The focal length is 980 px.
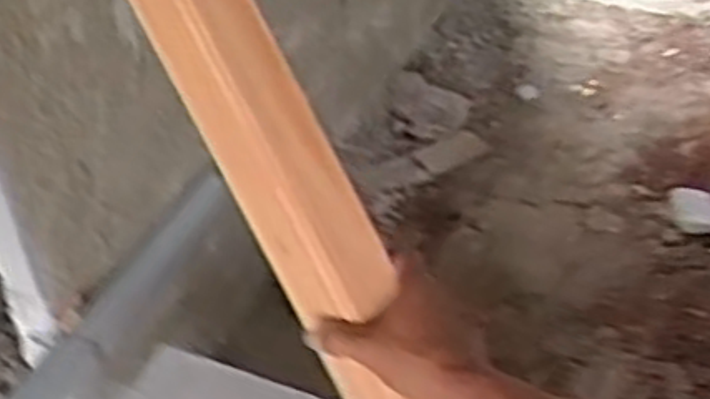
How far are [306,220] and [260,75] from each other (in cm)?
10.5

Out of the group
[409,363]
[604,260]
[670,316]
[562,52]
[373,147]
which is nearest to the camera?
[409,363]

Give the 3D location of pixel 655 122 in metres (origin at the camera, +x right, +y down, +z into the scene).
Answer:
(0.688, -0.181, 2.312)

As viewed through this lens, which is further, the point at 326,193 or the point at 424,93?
the point at 424,93

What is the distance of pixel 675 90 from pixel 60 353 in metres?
1.620

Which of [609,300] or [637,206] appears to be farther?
[637,206]

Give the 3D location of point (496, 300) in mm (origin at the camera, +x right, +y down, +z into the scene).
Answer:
(268, 191, 1933)

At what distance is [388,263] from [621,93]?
74.09 inches

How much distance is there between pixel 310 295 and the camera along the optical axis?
0.727 meters

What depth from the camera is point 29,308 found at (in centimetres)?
144.9

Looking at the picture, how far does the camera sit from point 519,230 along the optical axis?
206.4 cm

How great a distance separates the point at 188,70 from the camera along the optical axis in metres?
0.686

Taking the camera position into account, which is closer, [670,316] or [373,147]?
[670,316]

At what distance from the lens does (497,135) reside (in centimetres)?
237.2

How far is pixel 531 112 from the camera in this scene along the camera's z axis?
244.2 centimetres

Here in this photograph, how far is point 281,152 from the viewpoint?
2.184 feet

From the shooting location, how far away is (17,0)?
122.6 cm

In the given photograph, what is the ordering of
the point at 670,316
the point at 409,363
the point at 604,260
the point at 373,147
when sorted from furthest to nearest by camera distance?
the point at 373,147 → the point at 604,260 → the point at 670,316 → the point at 409,363

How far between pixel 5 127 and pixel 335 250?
0.731m

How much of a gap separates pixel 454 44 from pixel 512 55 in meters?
0.157

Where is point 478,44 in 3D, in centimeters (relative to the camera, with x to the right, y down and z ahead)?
(32.3, -41.2, 259.7)

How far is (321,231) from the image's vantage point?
683 mm

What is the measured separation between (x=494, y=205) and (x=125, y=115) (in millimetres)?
931
